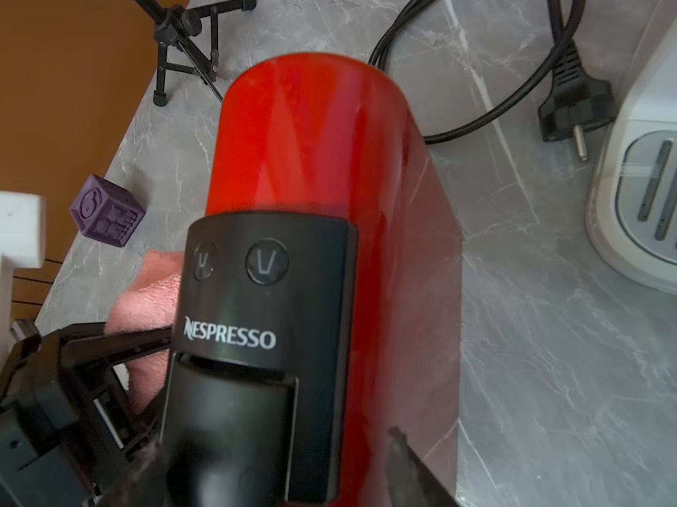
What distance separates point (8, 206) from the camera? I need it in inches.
approx. 4.8 in
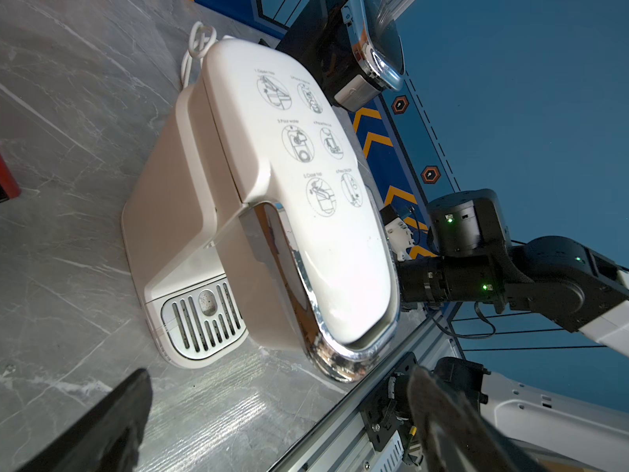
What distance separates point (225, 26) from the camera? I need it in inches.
approx. 20.1 in
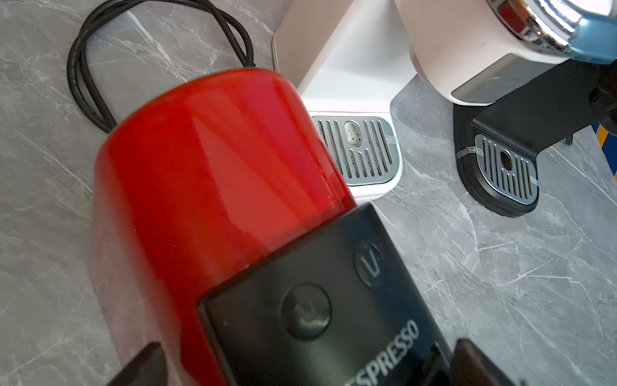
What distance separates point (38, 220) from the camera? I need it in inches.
approx. 9.5 in
